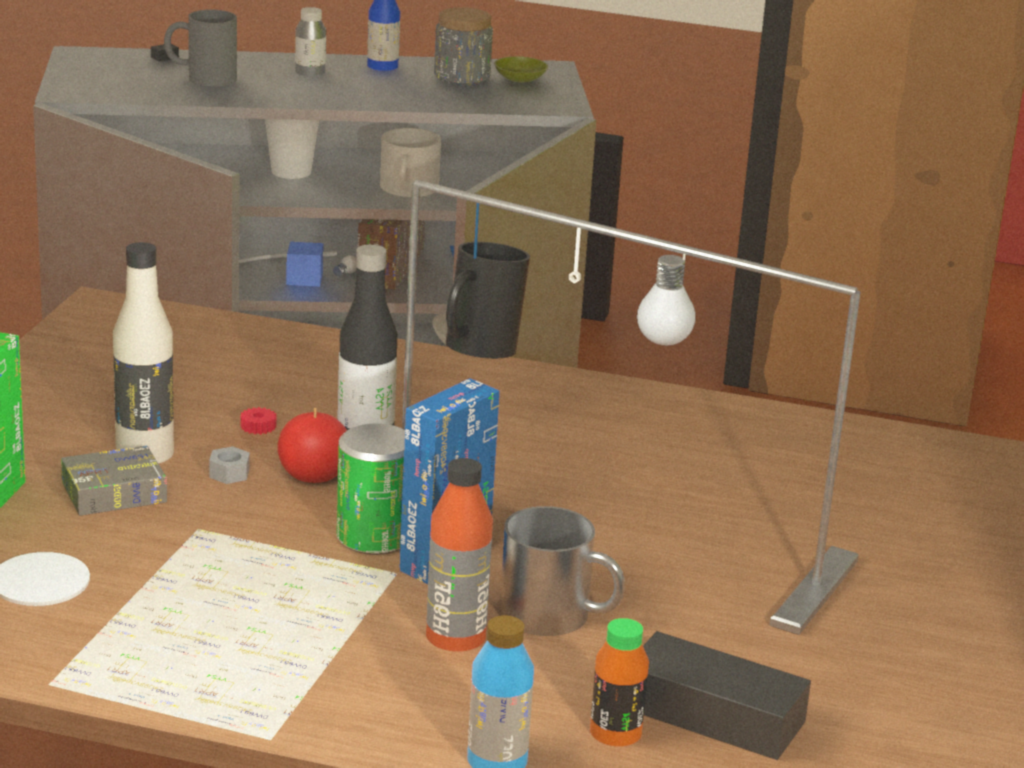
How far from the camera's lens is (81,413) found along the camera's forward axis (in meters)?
2.37

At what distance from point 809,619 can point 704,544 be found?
16.6cm

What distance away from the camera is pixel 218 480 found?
2250 mm

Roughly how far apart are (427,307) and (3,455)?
1.21 meters

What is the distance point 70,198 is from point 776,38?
137.9cm

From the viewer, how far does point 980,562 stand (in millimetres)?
2189

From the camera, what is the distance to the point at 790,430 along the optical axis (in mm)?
2429

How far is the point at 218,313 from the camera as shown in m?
2.62

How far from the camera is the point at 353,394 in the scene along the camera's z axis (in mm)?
2267

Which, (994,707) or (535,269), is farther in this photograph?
(535,269)

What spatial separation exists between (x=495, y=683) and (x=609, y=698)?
0.12 m

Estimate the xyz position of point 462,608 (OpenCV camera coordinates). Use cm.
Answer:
(-4.4, 20.2, 196.9)

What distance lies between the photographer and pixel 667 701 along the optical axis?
1895mm

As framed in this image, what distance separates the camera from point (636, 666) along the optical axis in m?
1.84

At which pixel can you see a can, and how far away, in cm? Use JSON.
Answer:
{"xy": [370, 488], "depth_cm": 209.9}

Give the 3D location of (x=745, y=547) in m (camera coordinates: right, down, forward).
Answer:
(0.233, 0.163, 2.189)

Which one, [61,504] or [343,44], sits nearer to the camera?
[61,504]

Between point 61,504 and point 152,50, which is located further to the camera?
point 152,50

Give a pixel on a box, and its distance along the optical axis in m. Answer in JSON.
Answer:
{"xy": [113, 480], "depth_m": 2.178}
